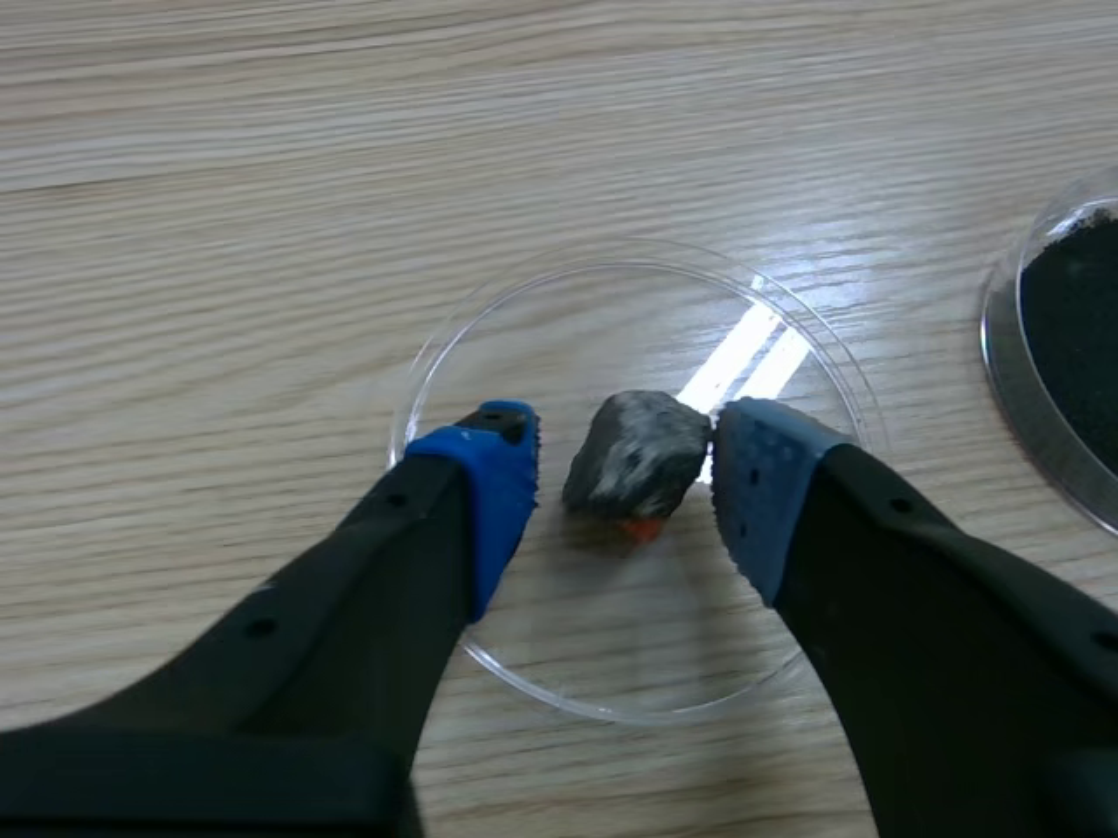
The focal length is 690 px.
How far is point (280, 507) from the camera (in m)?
0.128
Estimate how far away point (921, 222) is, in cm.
15.1
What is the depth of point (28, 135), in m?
0.158
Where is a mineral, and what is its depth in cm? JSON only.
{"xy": [631, 458], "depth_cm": 12.5}
